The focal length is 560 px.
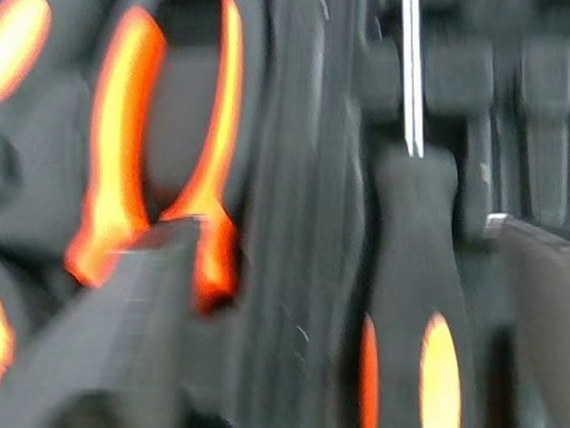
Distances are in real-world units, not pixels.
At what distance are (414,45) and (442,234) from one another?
5.2 cm

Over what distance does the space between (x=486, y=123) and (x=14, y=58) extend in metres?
0.137

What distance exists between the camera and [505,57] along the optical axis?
13.7cm

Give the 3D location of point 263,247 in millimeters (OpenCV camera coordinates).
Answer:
(-5, 8, 129)

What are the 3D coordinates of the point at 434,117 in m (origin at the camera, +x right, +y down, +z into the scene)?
(0.037, -0.024, 0.137)

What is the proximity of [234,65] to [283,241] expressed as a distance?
0.052m

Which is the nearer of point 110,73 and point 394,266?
point 394,266

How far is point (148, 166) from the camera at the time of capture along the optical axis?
6.15 inches

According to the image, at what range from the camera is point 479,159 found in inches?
5.20

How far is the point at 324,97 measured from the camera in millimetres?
140

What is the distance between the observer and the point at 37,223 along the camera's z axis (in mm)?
152

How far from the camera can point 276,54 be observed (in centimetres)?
14.7

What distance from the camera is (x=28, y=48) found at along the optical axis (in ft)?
0.554

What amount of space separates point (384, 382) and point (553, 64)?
8.5 centimetres

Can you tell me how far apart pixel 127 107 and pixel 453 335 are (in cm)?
10.5

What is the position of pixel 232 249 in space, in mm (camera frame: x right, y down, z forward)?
(-12, 9, 135)

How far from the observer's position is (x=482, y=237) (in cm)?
12.7

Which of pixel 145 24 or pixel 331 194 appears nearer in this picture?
pixel 331 194

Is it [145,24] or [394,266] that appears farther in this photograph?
[145,24]

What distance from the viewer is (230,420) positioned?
11.9 centimetres
